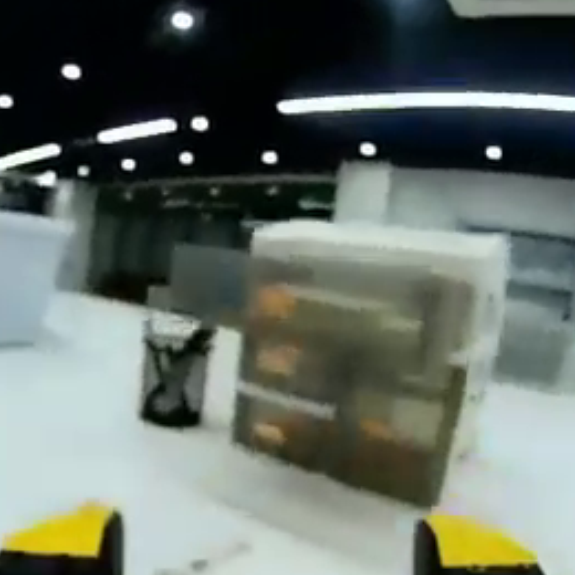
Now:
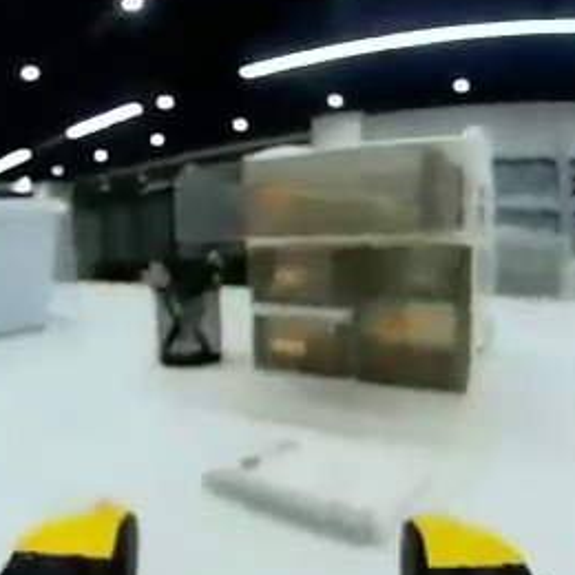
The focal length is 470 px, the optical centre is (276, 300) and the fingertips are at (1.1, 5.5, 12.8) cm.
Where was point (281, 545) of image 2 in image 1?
out of view
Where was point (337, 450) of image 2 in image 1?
[289, 562]
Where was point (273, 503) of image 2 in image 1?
out of view
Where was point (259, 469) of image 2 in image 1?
[207, 574]
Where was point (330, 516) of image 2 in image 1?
out of view
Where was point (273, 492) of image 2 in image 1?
out of view
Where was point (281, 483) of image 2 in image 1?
out of view
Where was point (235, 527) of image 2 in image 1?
out of view
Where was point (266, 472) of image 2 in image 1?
out of view
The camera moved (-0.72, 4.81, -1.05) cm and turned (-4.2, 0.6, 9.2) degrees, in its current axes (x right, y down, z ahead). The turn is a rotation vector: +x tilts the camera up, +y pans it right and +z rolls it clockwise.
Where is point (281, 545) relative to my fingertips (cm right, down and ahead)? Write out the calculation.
Match in image 1: out of view, so can't triangulate
Depth ≈ 20.5 cm
Right of the camera ≈ 0.2 cm
Down from the camera ≈ 11.8 cm
From the fingertips = (right, down, depth) − fingertips = (0.2, 11.8, 20.5) − (1.1, 5.5, 12.8) = (-0.9, 6.3, 7.7) cm
Between the fingers? no
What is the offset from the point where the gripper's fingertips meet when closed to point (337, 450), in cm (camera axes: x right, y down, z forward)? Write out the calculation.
Match in image 1: (289, 562)
Lens distortion: too large to triangulate
Depth ≈ 29.3 cm
Right of the camera ≈ 3.9 cm
Down from the camera ≈ 9.7 cm
From the fingertips = (right, down, depth) − fingertips = (3.9, 9.7, 29.3) − (1.1, 5.5, 12.8) = (2.8, 4.2, 16.5) cm
Between the fingers? no
